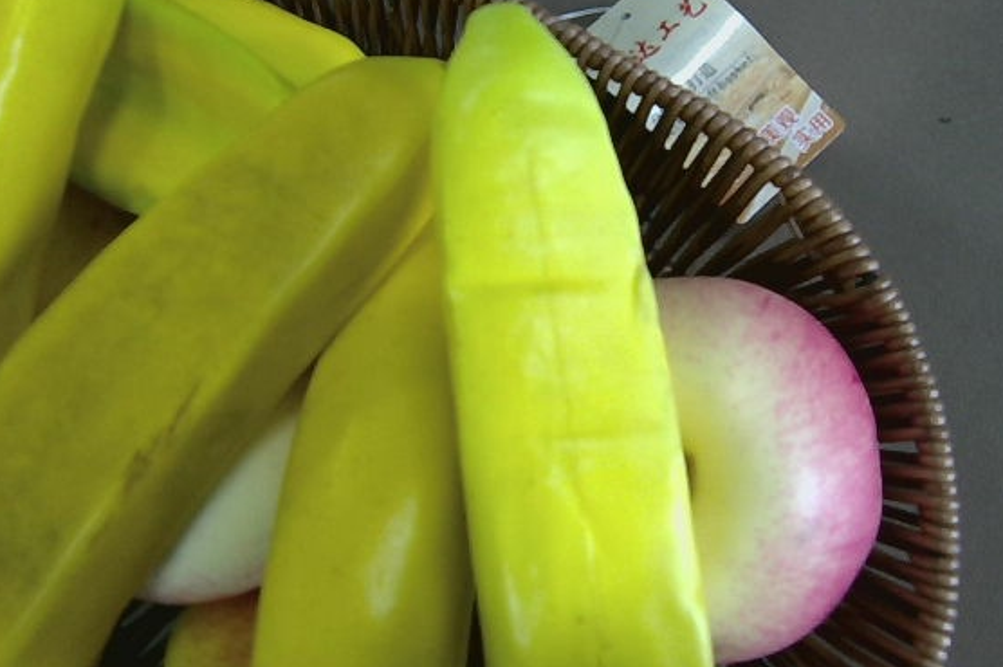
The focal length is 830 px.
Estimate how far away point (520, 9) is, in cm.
14.0
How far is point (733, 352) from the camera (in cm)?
15.3
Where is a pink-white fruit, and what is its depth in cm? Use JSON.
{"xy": [780, 447], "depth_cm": 14.7}
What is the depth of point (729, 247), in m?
0.210
